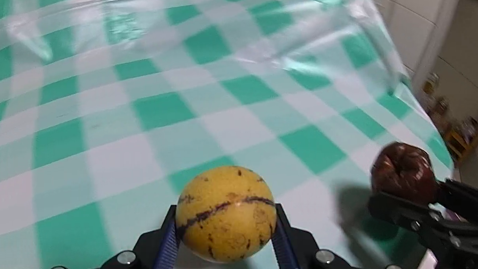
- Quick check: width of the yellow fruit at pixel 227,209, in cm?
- 4.3cm wide.
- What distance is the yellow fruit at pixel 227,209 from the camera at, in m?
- Estimated at 0.091m.
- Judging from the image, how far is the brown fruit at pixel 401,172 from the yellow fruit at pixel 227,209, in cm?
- 12.6cm
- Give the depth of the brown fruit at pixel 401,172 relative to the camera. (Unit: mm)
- The camera is 133mm from the brown fruit at pixel 401,172.
